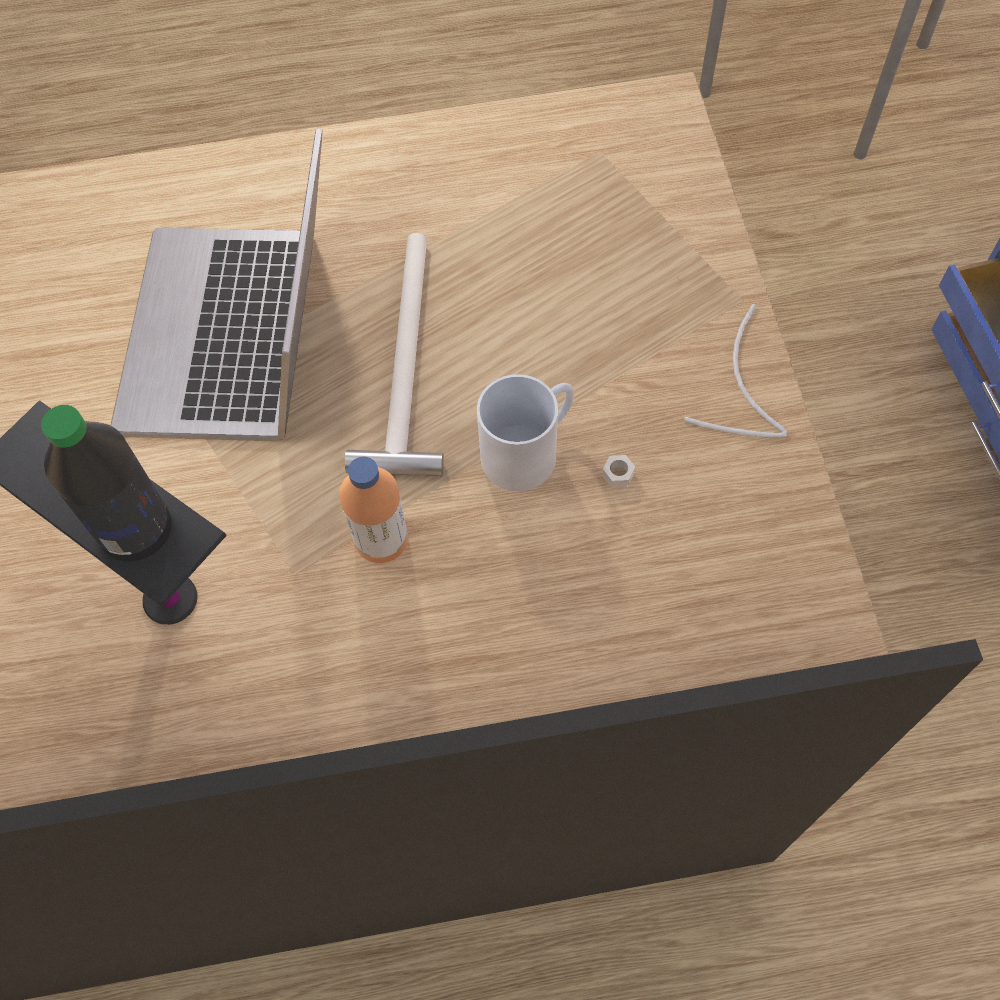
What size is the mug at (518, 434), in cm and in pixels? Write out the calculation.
Real size ≈ 13.3 cm
Opposite edges: (508, 489), (530, 376)
Size in pixels = sqrt((530 - 508)^2 + (489 - 376)^2) = 115 px
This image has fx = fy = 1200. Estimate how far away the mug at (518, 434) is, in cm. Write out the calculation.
Depth = focal length * real size / size in pixels = 1200 * 13.3 / 115 = 138.8 cm
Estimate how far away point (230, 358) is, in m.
1.44
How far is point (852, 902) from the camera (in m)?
1.96
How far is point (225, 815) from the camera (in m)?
1.10
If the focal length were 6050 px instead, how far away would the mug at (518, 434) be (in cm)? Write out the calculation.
Depth = focal length * real size / size in pixels = 6050 * 13.3 / 115 = 699.7 cm
